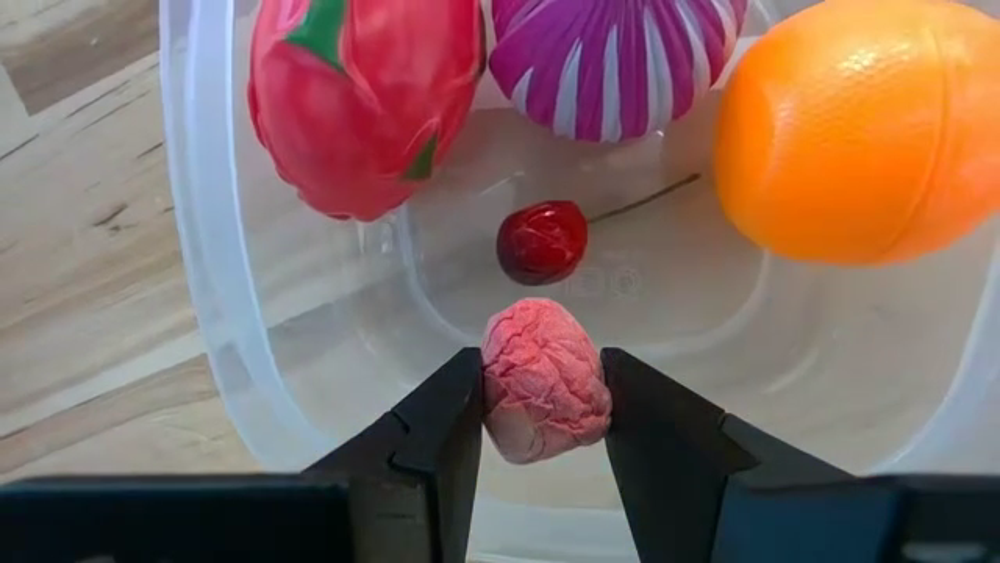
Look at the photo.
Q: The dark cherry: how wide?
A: 2.1 centimetres
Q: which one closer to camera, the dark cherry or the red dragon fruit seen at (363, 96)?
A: the red dragon fruit
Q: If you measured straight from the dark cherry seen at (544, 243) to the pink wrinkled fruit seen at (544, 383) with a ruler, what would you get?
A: 3.9 centimetres
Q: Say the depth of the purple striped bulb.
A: 9.0 centimetres
